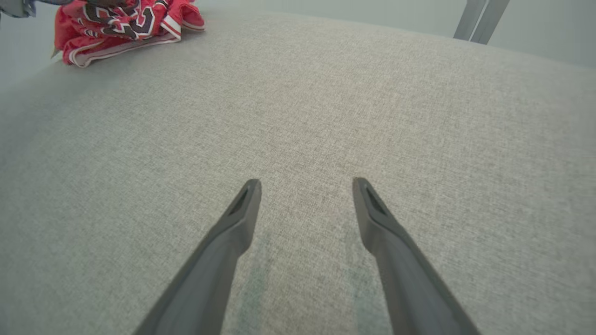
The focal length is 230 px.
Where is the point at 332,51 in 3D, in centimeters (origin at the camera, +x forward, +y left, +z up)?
(25.5, -3.9, 12.9)

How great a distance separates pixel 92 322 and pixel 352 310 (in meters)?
0.150

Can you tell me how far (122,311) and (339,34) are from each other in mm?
338

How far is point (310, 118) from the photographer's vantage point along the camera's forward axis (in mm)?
189

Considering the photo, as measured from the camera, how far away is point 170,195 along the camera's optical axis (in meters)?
0.161

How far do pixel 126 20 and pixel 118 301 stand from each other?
323 millimetres

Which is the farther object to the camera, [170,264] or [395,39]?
[395,39]

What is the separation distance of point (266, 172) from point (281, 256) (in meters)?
0.058

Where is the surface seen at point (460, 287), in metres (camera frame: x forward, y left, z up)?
(0.112, -0.081, -0.060)

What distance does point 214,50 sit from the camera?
0.906 feet

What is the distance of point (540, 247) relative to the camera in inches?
4.63

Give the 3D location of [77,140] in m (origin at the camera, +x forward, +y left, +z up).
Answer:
(0.207, 0.205, 0.025)

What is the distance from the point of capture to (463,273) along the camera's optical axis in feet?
0.377

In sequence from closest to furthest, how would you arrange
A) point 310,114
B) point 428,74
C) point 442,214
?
point 442,214 < point 310,114 < point 428,74

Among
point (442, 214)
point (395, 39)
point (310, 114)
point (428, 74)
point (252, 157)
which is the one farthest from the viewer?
point (395, 39)

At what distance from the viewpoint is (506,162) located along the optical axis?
150 millimetres

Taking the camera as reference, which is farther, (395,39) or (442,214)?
(395,39)

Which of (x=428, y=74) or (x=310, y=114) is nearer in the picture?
(x=310, y=114)

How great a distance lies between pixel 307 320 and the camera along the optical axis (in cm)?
11.2

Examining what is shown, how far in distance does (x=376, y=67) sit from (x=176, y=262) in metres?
0.237

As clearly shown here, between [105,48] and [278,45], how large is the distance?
0.770ft

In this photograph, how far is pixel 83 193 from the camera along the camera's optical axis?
0.569 ft

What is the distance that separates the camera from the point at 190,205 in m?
0.154
